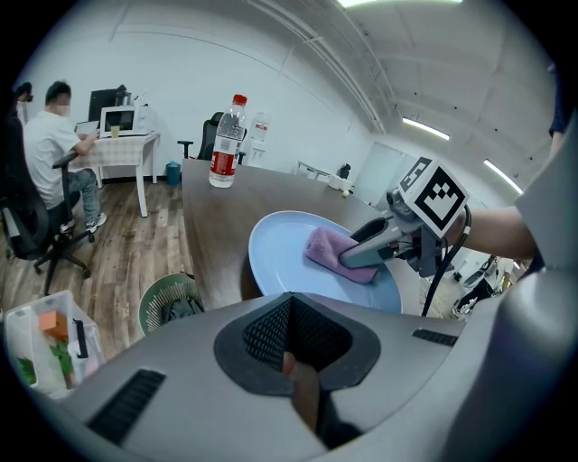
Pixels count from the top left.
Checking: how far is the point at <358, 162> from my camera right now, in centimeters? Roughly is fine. 443cm
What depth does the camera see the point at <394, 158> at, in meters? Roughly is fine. 3.88m
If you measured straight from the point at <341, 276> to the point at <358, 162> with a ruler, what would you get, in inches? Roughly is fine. 215in
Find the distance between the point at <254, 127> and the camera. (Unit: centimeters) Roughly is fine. 207cm
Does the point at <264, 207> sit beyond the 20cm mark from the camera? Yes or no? yes
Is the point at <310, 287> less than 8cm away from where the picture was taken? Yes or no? no
